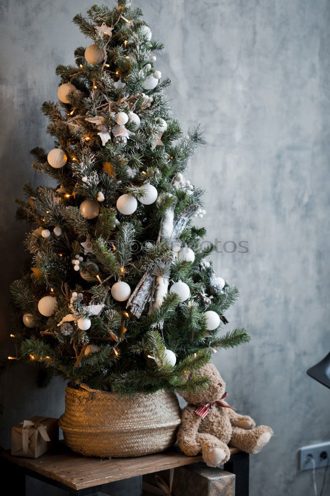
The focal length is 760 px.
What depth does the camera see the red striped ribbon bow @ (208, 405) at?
The camera is 237 cm from the red striped ribbon bow @ (208, 405).

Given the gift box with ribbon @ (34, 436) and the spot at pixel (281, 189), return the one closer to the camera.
The gift box with ribbon @ (34, 436), I think.

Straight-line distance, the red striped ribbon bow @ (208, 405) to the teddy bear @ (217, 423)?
That's roughly 6 cm.

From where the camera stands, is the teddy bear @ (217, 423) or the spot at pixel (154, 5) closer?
The teddy bear @ (217, 423) is in front.

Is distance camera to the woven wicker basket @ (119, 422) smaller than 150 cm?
no

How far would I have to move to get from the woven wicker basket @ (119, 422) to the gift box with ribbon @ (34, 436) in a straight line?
27 cm

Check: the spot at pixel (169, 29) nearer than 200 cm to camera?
no

